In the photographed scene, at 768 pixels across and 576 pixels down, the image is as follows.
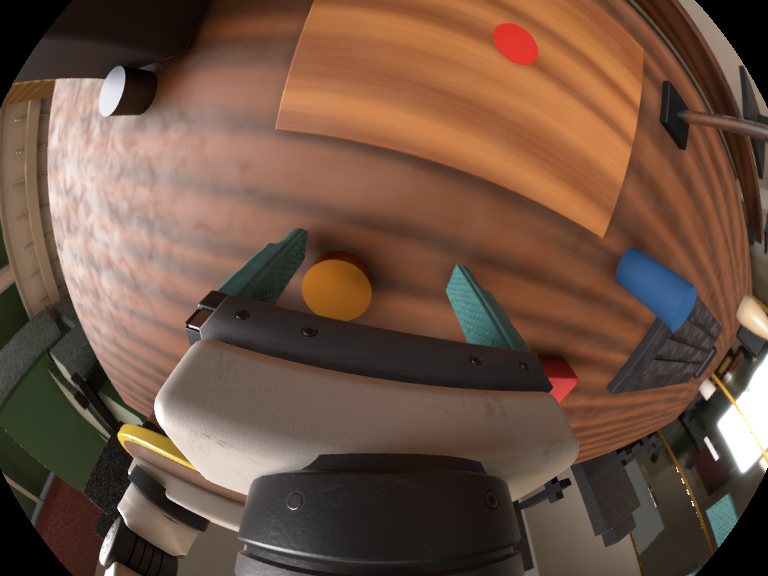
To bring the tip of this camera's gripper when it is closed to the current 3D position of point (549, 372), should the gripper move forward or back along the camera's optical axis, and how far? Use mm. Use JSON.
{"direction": "forward", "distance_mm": 30}

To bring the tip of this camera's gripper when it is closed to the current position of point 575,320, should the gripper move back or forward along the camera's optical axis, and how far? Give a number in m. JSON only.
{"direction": "forward", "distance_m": 0.040}

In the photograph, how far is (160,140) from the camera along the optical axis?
5.21 inches

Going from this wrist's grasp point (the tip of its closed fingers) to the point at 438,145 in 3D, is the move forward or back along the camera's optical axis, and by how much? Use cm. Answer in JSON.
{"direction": "back", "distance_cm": 4.2}

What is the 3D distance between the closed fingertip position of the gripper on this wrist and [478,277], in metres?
0.082

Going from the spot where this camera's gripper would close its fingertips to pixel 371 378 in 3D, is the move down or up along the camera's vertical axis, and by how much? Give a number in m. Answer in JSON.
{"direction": "down", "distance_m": 0.041}

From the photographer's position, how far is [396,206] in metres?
0.172

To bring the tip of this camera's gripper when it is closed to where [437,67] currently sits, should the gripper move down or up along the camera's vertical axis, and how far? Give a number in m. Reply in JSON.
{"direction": "up", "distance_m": 0.119}

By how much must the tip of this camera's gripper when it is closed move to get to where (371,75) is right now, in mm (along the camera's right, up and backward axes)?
(-5, 112, 65)

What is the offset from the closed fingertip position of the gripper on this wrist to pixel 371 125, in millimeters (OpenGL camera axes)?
(-5, 81, 48)

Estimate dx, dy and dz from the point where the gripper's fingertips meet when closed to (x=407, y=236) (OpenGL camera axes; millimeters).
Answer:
(20, 18, 2)

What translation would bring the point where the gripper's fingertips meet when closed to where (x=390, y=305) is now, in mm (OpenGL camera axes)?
(8, -34, -27)

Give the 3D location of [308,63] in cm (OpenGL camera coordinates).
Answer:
(-4.8, 14.3, -11.3)

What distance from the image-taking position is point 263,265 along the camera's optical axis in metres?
0.112

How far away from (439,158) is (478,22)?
4.36 inches

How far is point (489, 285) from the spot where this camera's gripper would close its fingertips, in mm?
95

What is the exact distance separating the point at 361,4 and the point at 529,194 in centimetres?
17.9

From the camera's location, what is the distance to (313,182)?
0.533 feet

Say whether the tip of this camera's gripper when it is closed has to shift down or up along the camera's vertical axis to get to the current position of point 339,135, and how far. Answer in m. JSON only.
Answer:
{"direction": "up", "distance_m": 0.076}

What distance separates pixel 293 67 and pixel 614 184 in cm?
26.4
